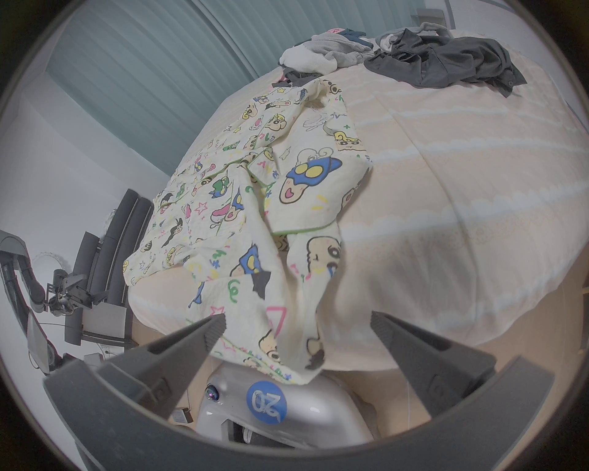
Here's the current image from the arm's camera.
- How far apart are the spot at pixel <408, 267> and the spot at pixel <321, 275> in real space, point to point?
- 2.5 in.
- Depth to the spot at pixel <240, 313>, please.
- 5.4 in.
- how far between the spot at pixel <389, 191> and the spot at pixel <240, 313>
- 6.8 in.
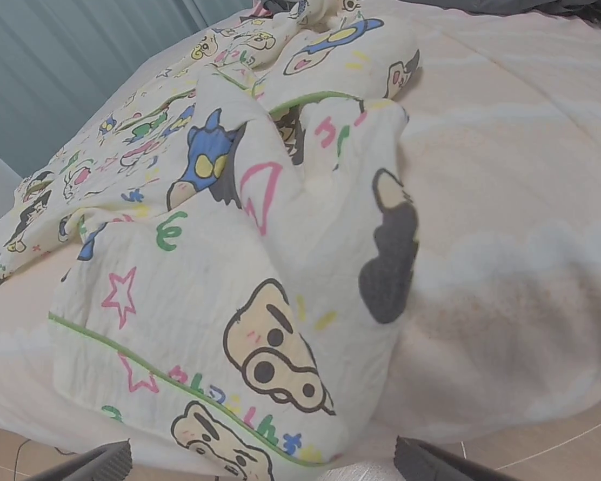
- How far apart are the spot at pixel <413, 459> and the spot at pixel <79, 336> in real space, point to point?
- 5.7 in.
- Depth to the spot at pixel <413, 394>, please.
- 3.5 in.
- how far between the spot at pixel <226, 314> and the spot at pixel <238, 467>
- 2.7 in.
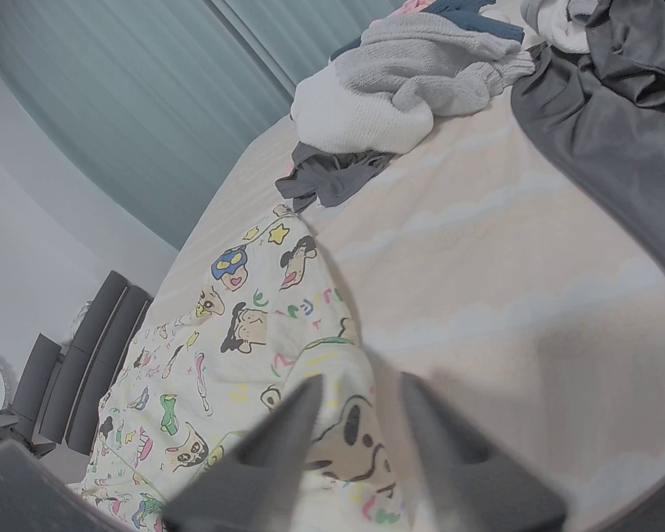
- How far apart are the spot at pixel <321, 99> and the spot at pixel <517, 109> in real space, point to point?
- 7.3 in.
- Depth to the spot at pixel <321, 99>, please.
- 8.8 in.
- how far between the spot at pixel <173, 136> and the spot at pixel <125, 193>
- 27.0 in.
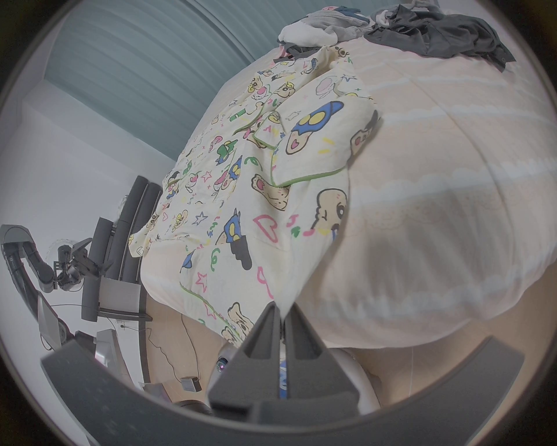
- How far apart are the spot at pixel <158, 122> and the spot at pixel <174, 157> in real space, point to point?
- 23.5 in.
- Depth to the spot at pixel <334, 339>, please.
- 3.5 in.
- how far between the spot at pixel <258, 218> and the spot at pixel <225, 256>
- 1.8 in.
